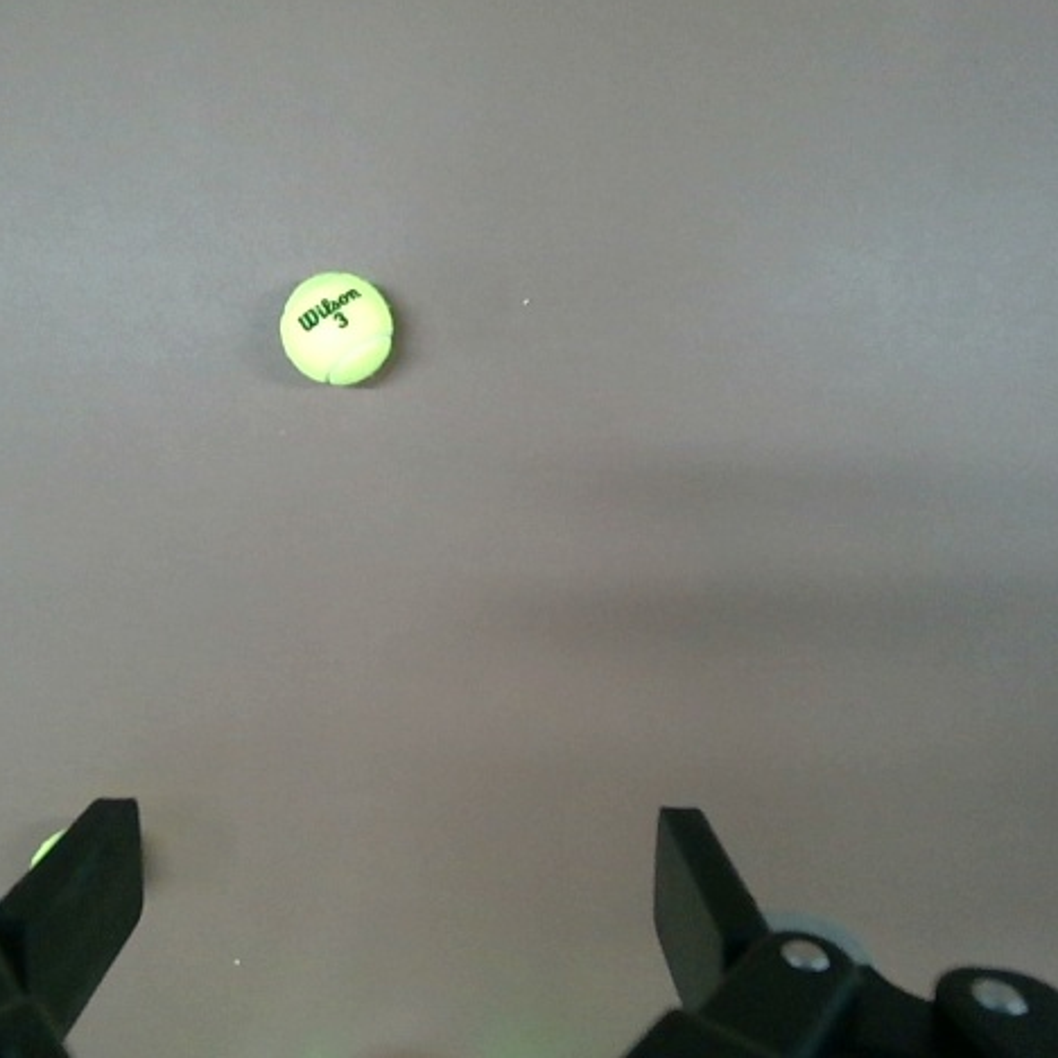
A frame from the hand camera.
> What does the tennis ball at [335, 317] measure across?
A) 42.2 cm B) 22.8 cm C) 6.7 cm D) 12.4 cm
C
